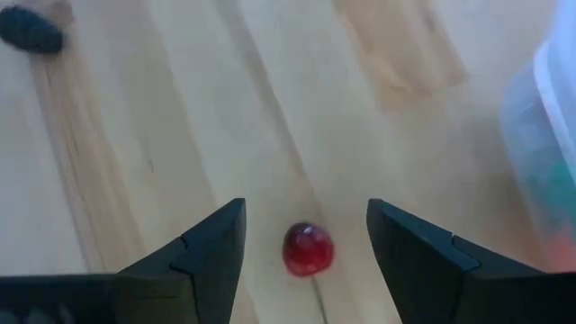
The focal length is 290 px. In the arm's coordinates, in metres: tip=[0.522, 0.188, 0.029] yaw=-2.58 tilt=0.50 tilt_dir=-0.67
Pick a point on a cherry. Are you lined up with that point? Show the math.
Cherry: pixel (308, 249)
Spot straight below the gripper: (320, 207)
Offset right in the picture: about -0.003 m
Offset up in the picture: about -0.017 m
Picture right, in the arm's axes = (cos(yaw), sin(yaw)) = (cos(-2.58), sin(-2.58)) = (-0.846, -0.533)
Picture up, in the arm's axes = (-sin(yaw), cos(yaw)) = (0.533, -0.846)
Move = offset right * picture right + offset up * picture up = -0.003 * (-0.846, -0.533) + (-0.017) * (0.533, -0.846) = (-0.007, 0.016) m
Target = tip + move = (0.522, 0.188) + (-0.007, 0.016) = (0.515, 0.204) m
Length of the move = sqrt((-0.007)^2 + 0.016^2) = 0.017 m
Lined up (within 0.02 m)? 0.017 < 0.02, so yes
